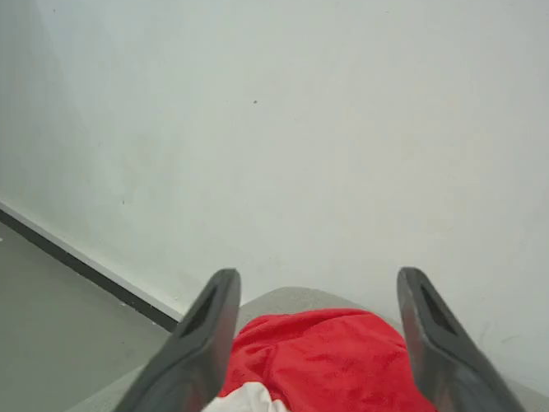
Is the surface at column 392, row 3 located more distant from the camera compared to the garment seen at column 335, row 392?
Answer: yes
